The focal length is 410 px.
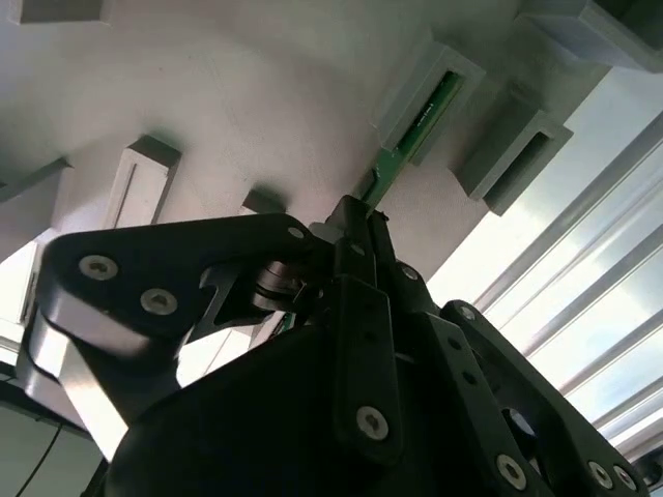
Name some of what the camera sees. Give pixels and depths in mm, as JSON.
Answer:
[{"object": "green ram stick", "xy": [414, 128], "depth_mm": 136}]

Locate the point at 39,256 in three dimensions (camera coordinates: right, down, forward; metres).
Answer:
(-0.143, 0.005, 0.201)

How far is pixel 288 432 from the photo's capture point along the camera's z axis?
6.6 cm

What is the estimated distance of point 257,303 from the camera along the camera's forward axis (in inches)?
4.34

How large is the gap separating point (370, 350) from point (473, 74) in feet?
0.29

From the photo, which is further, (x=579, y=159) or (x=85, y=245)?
(x=579, y=159)

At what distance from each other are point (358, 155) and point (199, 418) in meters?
0.12

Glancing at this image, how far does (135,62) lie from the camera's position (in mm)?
144

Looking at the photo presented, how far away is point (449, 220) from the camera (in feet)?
0.56

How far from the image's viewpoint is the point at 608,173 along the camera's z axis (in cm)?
16.6

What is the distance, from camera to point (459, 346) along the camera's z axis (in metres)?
0.10

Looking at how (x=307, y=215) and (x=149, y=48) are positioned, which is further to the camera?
(x=307, y=215)

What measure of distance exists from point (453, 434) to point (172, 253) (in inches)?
2.60

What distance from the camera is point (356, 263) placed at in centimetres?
11.6

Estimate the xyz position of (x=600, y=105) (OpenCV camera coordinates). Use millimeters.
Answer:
(101, -53, 152)

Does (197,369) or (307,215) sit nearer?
(307,215)

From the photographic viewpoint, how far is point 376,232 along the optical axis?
142 mm
